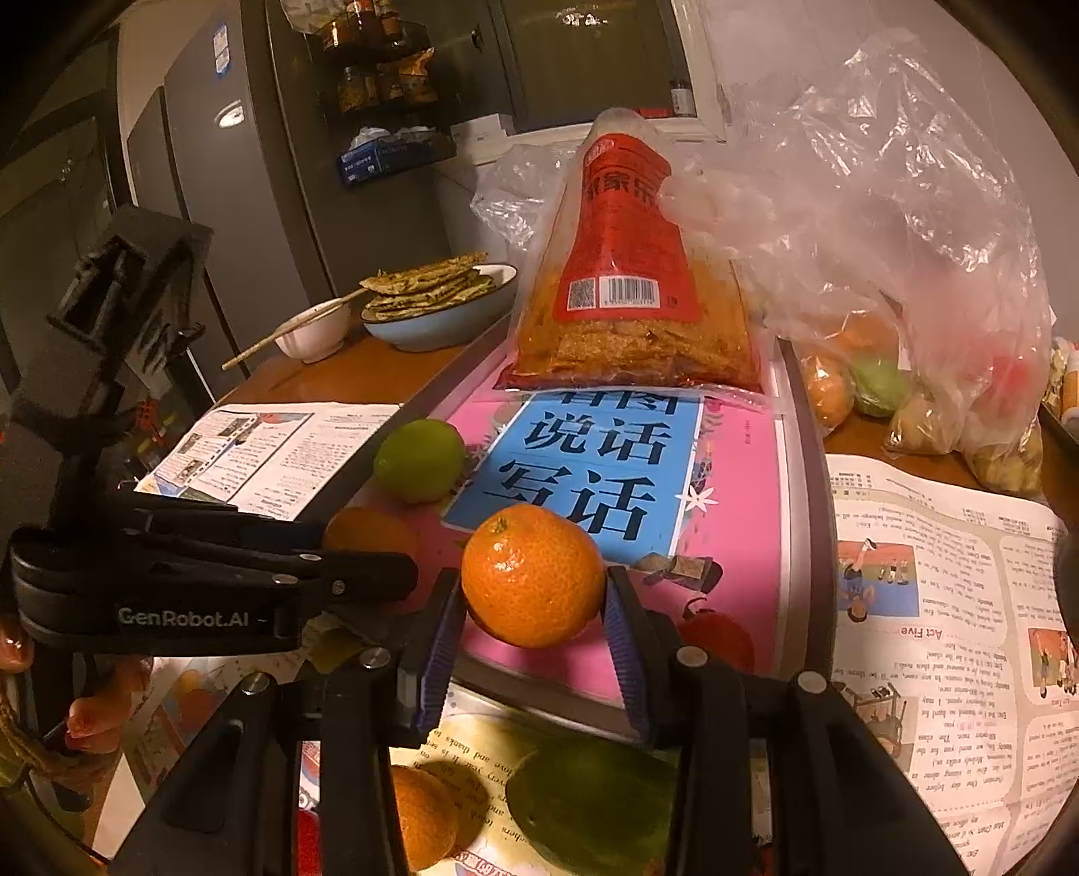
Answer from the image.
As the camera sees it, on which side, left or right, is the small orange located at <422, 816> free to be touched without a sideways swipe also catching the small red fruit located at <719, 633>? left
Which way should I push the small red fruit located at <719, 633> to get it farther from the bright orange tangerine located at <533, 576>: right or left, from the camera's view? right
